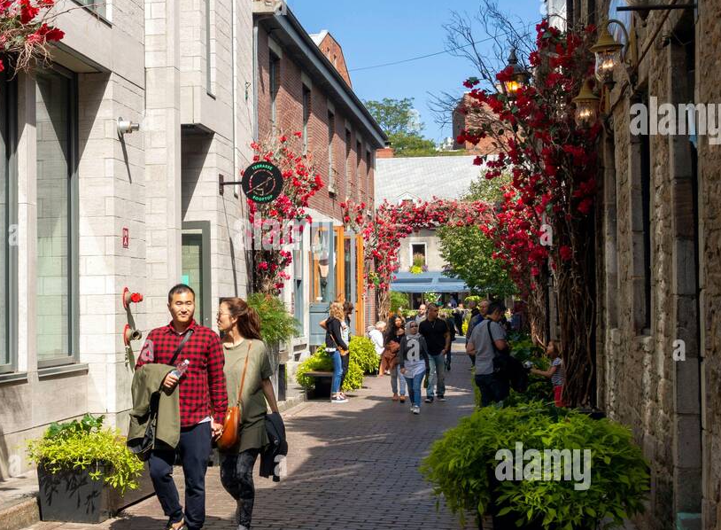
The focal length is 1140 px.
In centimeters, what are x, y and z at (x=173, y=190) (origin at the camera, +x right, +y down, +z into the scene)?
(-235, -93, 1419)

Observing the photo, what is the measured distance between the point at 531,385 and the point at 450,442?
516 centimetres

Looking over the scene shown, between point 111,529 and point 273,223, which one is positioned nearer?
point 111,529

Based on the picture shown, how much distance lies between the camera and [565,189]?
40.5 ft

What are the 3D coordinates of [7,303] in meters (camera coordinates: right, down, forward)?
(-3.34, 0.36, 10.58)

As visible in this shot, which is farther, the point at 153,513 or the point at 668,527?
the point at 153,513

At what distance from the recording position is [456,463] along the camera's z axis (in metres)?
7.48

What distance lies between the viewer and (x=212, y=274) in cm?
1596

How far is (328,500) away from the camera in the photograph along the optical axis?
10.2 m

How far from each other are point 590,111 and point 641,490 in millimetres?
5102

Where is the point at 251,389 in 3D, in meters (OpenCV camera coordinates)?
(-0.81, 0.92, 8.38)

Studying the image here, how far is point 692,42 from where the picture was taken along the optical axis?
7.45 metres

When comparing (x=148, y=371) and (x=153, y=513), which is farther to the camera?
(x=153, y=513)

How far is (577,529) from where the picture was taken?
7119 mm

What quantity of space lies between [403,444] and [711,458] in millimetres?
8530

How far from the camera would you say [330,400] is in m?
21.2

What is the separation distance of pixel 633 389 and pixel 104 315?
5.64m

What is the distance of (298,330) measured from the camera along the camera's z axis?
1859 cm

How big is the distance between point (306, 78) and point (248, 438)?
17278 mm

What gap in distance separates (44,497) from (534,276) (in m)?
10.9

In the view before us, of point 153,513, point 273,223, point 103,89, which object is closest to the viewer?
point 153,513

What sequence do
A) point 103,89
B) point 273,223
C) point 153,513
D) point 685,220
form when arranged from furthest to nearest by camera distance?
point 273,223, point 103,89, point 153,513, point 685,220

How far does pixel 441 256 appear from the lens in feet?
185
